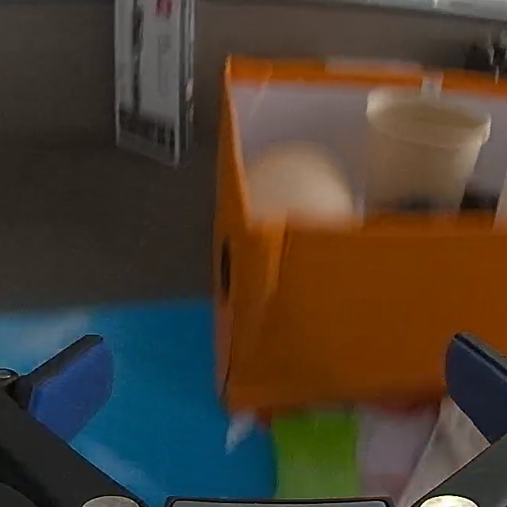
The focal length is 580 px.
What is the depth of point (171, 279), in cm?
33.1
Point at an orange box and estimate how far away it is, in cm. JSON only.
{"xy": [474, 279], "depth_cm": 21.8}
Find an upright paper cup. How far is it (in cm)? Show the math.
Location: (424, 151)
Edges: (366, 144), (485, 144)
Span in the image = 485 - 366 = 119 px
Physical span ≈ 7.0 cm
Distance = focal length * physical span / span in the image = 580 * 7.0 / 119 = 34.1 cm
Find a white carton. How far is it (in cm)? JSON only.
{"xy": [157, 70], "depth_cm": 43.3}
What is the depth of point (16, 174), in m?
0.421
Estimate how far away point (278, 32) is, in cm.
48.9
